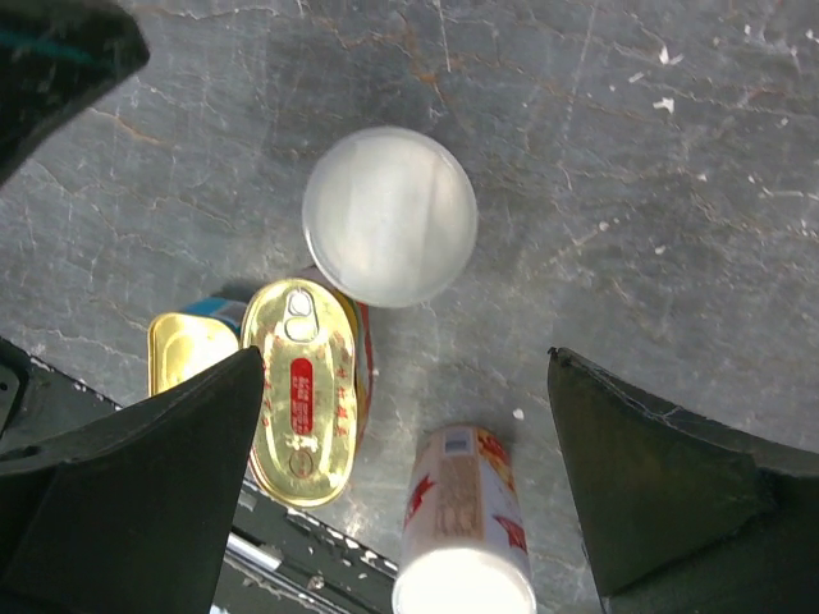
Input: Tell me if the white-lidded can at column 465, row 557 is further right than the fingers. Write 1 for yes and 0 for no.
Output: 1
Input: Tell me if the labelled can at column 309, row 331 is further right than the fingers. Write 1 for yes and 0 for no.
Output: 0
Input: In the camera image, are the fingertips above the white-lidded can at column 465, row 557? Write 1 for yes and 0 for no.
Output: 1.
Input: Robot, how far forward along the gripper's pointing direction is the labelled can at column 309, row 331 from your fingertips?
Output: The remaining forward travel before the fingers are even with the labelled can at column 309, row 331 is 8.9 centimetres.
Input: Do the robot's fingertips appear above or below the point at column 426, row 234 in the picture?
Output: In the picture, the robot's fingertips are below the point at column 426, row 234.
